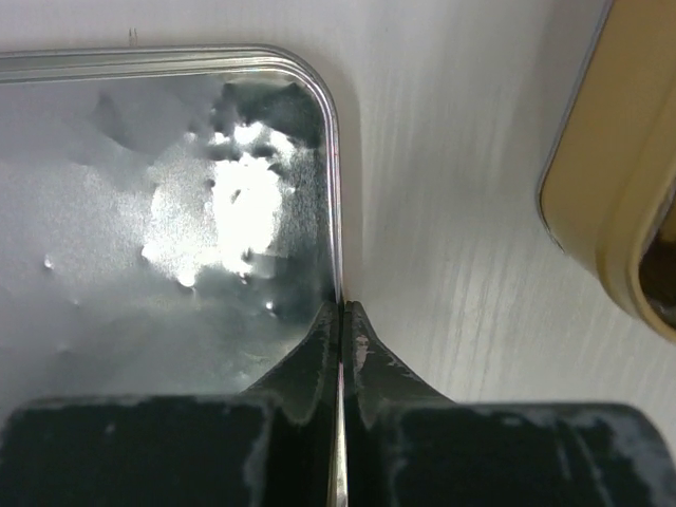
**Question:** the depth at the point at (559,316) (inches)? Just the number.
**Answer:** 5.8

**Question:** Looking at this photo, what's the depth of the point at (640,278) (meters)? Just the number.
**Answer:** 0.091

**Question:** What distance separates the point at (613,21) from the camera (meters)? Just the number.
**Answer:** 0.114

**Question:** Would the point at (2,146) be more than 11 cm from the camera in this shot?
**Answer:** yep

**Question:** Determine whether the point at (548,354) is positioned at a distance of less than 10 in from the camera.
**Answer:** yep

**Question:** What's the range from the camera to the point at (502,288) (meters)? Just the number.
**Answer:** 0.146

